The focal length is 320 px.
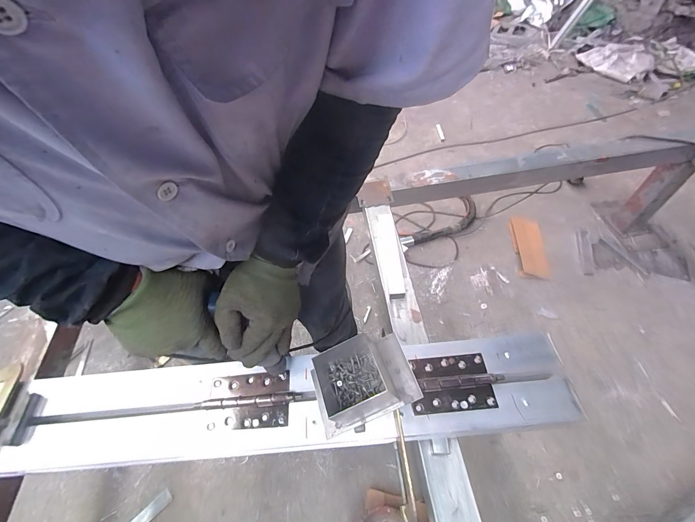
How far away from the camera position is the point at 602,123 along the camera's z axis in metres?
2.211

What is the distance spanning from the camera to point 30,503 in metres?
1.037

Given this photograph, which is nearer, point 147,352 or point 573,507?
point 147,352

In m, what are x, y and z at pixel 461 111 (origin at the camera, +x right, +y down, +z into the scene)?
(0.806, -1.056, 2.282)

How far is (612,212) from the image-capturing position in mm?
1675

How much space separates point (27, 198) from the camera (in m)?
0.195

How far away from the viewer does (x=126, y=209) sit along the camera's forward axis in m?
0.231

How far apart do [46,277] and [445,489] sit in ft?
2.224

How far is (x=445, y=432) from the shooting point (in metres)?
0.575

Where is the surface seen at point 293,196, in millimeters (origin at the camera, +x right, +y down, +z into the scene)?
(-59, -71, 353)

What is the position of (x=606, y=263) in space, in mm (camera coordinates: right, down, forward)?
(1186, 13, 1472)

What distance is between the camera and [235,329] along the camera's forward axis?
402mm

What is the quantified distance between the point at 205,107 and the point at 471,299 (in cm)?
135.4

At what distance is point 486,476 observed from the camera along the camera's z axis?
1006 millimetres

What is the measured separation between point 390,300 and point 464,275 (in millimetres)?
759

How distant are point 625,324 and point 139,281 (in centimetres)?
164.7

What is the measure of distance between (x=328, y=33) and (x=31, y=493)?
1.601 metres

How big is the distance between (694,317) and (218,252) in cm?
185.9

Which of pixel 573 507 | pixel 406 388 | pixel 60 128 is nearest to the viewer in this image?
pixel 60 128

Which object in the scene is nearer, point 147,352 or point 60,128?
point 60,128

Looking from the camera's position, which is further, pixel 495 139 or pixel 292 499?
pixel 495 139

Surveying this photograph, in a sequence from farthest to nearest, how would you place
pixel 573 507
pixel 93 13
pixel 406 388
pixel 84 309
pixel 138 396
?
pixel 573 507 → pixel 138 396 → pixel 406 388 → pixel 84 309 → pixel 93 13

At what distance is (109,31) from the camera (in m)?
0.128
